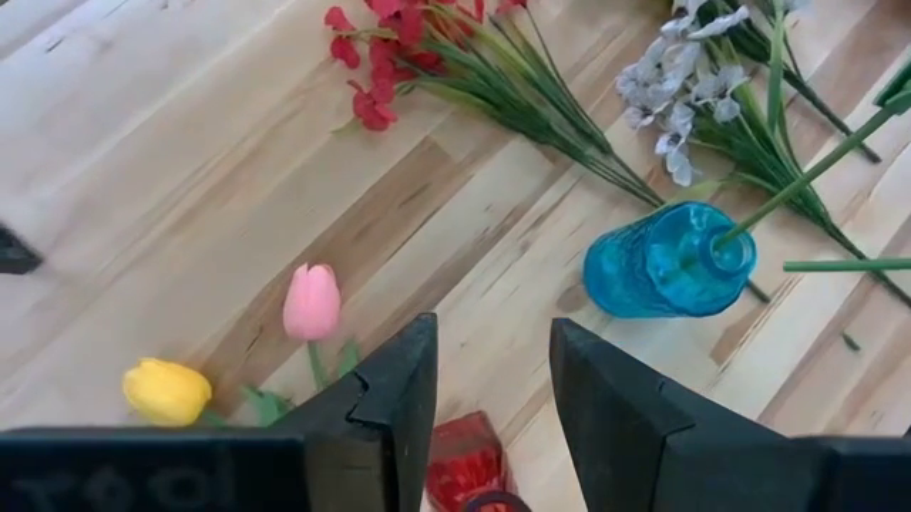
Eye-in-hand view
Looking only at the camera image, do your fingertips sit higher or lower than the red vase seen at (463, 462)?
higher
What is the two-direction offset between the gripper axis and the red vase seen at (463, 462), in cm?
0.8 to the left, then 11.7 down
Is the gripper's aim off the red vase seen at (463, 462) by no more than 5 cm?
no
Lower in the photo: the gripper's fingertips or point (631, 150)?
the gripper's fingertips
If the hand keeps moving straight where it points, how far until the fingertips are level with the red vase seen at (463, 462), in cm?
8.3
